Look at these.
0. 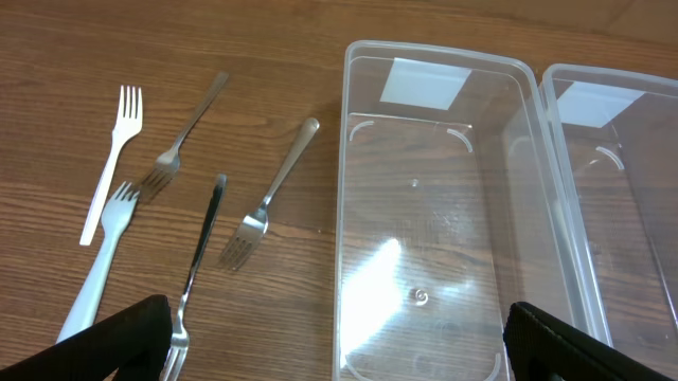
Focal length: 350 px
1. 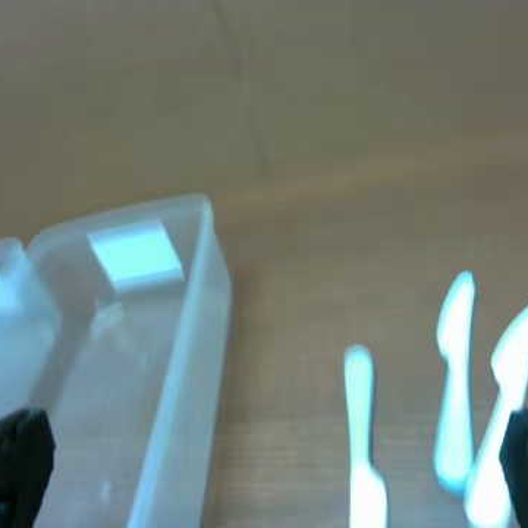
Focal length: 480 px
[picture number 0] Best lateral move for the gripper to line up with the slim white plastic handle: left.
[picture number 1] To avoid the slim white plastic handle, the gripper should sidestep left.
